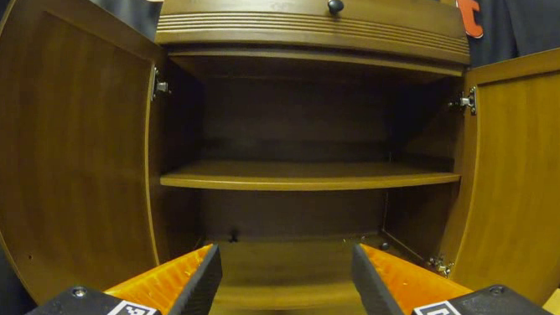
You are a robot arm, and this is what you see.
### Looking at this photo, what's the depth of the round knob seen at column 335, row 5? Roughly is fine.
13 inches

### Depth ordering question: point column 409, row 286 in front of the cabinet seen at column 309, row 24 relative to the camera? Yes or no?
yes

### the depth at point column 395, row 245? Roughly is fine.
26 inches

### Need the farther of point column 498, row 128 and point column 106, row 105 from the camera.
point column 498, row 128

### Depth estimate for point column 436, row 152, please. Roughly is fine.
19 inches

### Give me the range from the camera to point column 272, row 54. Roughly is fine.
14 inches

